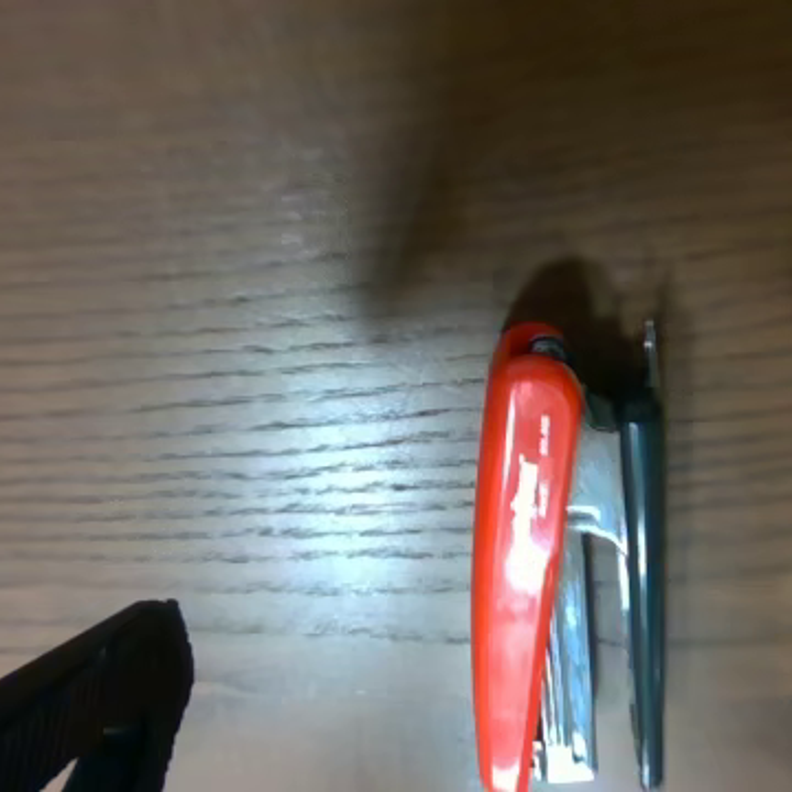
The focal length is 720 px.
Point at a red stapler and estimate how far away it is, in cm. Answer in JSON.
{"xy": [573, 441], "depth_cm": 11.8}
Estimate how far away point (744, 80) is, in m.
0.12
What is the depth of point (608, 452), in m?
0.13
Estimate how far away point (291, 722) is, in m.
0.18
